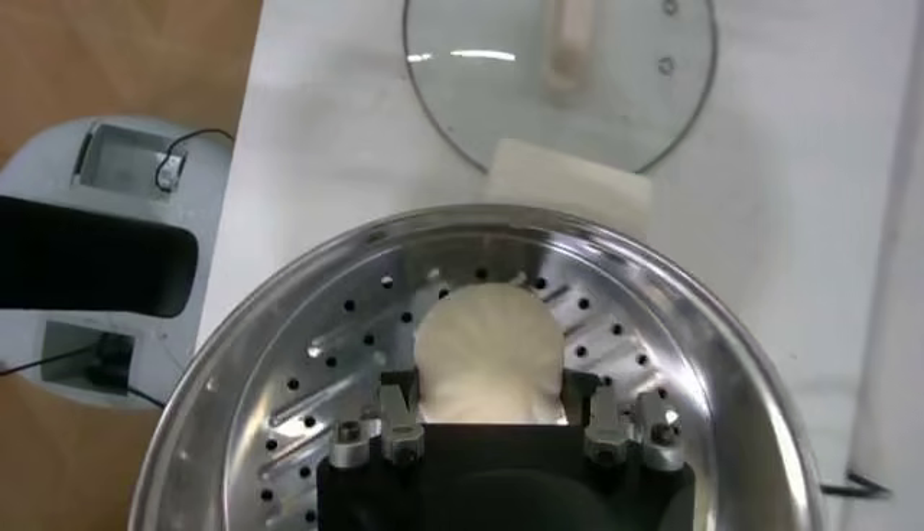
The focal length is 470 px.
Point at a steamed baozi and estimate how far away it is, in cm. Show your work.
Position in the image: (485, 357)
Opposite edges: (415, 353), (563, 353)
Apparent span = 563 - 415 = 148 px
True span: about 7.2 cm
Distance = focal length * true span / apparent span = 470 * 7.2 / 148 = 22.9 cm
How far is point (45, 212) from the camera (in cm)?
69.5
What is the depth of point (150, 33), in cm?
113.7
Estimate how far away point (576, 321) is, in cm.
27.1
